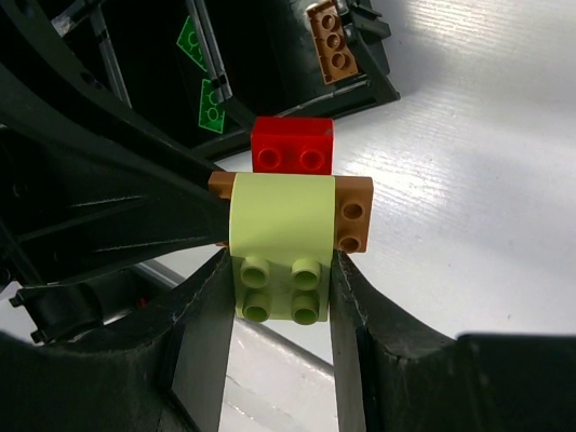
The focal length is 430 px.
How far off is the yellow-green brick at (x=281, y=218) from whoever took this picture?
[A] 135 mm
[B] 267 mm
A
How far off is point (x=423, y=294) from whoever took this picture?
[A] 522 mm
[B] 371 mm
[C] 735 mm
B
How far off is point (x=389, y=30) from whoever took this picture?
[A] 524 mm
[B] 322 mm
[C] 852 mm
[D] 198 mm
B
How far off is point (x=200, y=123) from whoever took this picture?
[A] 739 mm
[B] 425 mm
B
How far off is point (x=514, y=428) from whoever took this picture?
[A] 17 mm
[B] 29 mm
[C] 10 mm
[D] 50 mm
B
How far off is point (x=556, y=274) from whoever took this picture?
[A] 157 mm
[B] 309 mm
B
